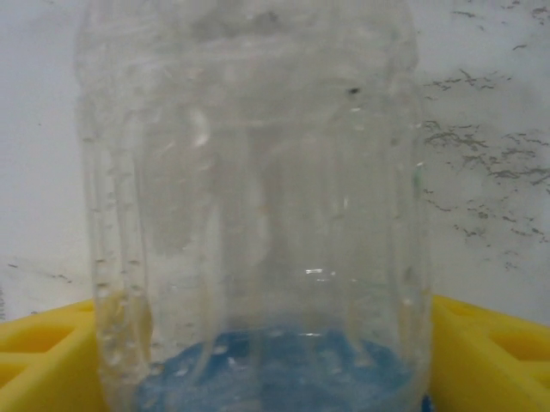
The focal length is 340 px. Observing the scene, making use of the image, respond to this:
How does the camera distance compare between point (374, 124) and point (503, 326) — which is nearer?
point (503, 326)

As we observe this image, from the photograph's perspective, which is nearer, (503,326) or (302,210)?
(503,326)

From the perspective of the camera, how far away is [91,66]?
0.096 meters

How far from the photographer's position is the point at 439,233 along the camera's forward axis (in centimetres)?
10.7

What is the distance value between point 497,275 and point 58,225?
0.451 ft

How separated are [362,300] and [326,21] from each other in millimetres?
83

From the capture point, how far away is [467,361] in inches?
2.58

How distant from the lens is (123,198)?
0.092 meters

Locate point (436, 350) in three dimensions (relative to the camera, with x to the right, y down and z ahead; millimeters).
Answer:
(38, 34, 77)

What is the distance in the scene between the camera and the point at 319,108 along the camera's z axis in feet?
0.313

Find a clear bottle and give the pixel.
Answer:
(258, 215)

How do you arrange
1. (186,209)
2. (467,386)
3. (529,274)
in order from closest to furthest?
(467,386) < (186,209) < (529,274)

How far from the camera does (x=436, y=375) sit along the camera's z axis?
0.078 m

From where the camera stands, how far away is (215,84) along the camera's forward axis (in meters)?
0.092

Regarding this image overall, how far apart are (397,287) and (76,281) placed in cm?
9.5

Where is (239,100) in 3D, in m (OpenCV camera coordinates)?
(-0.009, -0.029, 0.092)

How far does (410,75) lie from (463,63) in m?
0.018

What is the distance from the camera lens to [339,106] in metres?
0.097
